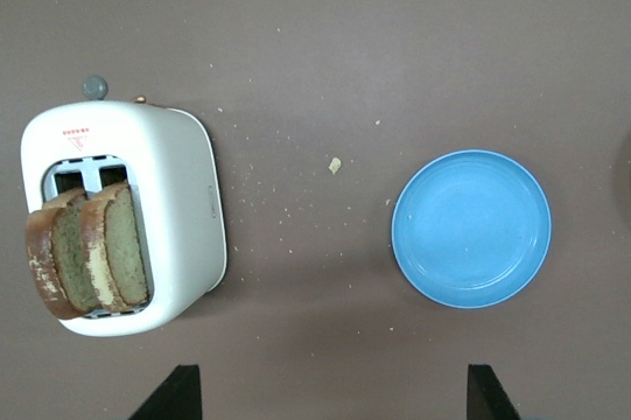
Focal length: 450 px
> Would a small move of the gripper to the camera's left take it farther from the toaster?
No.
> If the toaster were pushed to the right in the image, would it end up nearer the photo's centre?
Yes.
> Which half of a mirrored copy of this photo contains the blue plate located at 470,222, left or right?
Left.
